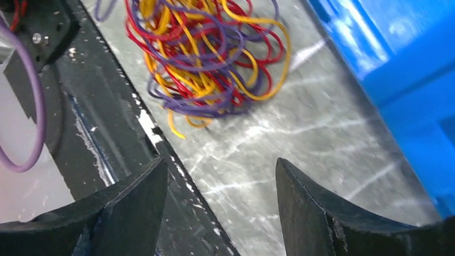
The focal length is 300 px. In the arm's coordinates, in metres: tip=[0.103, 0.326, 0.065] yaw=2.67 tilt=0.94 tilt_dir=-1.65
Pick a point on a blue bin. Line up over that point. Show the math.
Blue bin: at (390, 7)
Spot straight below the gripper: (261, 154)
Gap right in the picture ≈ 0.074 m
Gap up in the picture ≈ 0.083 m
Picture right, in the arm's axes = (cos(yaw), sin(yaw)) = (cos(2.67), sin(2.67)) = (-0.891, 0.454)
Picture up, in the arm's axes = (-sin(yaw), cos(yaw)) = (-0.454, -0.891)
Move = gap right × picture right + gap up × picture up = 0.074 × (-0.891, 0.454) + 0.083 × (-0.454, -0.891) = (-0.104, -0.040) m
Target = tip + move = (0.103, 0.326) + (-0.104, -0.040) = (-0.001, 0.286) m
Distance to move = √((-0.104)² + (-0.040)²) = 0.111 m
Lined up to begin with (within 0.02 m)? 0.111 ≥ 0.02, so no
